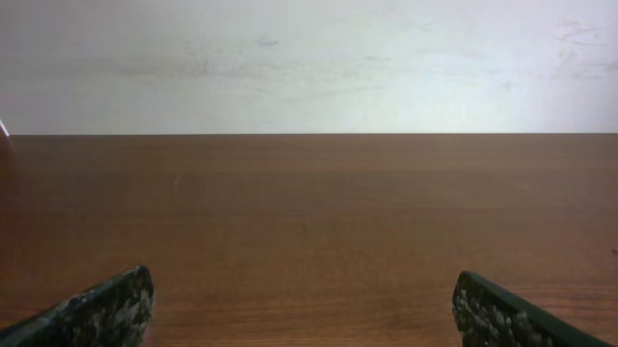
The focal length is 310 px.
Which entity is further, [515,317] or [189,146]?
[189,146]

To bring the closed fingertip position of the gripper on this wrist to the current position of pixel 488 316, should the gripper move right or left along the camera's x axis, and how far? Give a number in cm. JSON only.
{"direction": "right", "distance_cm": 4.7}

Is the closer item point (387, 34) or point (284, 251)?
point (284, 251)

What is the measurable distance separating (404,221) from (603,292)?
0.197 meters

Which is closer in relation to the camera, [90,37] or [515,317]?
[515,317]

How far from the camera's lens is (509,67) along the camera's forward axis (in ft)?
1.888

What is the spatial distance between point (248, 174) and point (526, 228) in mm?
381

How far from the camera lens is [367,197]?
436mm

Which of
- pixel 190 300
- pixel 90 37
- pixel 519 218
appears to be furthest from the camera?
pixel 90 37

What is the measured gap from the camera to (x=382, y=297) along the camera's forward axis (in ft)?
0.961

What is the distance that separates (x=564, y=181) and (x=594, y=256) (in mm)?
178

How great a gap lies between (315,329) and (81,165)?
473 millimetres

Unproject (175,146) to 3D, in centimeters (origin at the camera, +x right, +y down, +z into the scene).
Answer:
(-24.5, -5.0, 56.9)

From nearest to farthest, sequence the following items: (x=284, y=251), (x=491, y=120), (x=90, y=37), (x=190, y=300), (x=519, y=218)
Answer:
(x=190, y=300) < (x=284, y=251) < (x=519, y=218) < (x=90, y=37) < (x=491, y=120)

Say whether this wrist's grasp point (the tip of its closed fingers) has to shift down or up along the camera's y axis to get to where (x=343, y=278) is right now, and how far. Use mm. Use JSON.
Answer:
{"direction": "down", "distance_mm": 70}

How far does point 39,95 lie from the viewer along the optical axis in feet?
1.896

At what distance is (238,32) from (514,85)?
51.9 cm

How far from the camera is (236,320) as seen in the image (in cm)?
27.1

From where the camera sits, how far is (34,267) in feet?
1.047

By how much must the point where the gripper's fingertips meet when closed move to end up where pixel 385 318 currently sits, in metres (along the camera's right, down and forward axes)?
(0.068, 0.093, 0.179)

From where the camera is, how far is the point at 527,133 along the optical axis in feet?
2.098

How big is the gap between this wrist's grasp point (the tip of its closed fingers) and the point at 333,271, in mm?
236

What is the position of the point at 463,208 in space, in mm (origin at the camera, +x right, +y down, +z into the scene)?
(206, 46, 416)

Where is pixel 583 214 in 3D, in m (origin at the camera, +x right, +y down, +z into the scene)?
(0.359, 0.053, 0.406)

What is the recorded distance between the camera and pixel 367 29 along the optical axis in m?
0.537

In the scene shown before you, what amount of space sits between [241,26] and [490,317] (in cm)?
55.9

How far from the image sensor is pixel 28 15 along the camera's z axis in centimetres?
51.2
